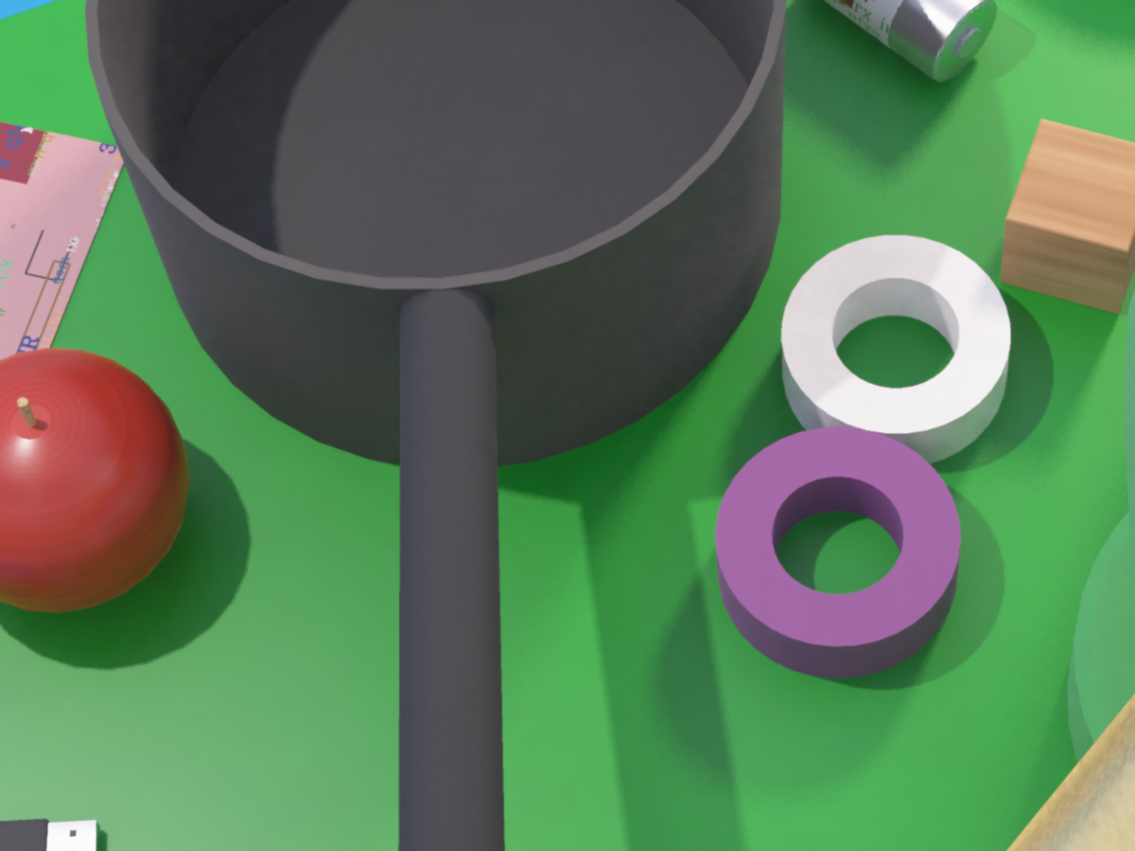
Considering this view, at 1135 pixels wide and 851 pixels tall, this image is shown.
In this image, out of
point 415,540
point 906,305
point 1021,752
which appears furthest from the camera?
point 906,305

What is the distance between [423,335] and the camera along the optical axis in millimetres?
792

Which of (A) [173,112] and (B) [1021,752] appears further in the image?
(A) [173,112]

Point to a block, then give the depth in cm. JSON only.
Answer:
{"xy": [1073, 218], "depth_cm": 87.0}

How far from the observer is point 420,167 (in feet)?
3.028

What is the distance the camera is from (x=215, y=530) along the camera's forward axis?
881 mm

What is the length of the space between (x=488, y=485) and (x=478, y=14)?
21.6 cm

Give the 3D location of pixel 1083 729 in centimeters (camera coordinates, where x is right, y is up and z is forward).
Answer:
(12.0, -7.1, 81.2)

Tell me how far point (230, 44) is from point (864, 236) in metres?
0.180

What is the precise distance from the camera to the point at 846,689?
33.40 inches

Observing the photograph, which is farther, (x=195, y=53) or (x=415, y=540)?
(x=195, y=53)

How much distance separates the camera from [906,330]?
2.934 ft

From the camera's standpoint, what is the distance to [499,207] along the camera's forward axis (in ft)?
3.003

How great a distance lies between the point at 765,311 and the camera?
2.952 ft

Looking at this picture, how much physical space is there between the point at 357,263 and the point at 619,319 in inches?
3.99

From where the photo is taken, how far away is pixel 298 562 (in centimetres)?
87.5

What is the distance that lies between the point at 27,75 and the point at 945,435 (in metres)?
0.274

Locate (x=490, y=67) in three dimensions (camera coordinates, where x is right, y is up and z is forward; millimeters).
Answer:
(-21, 96, 936)
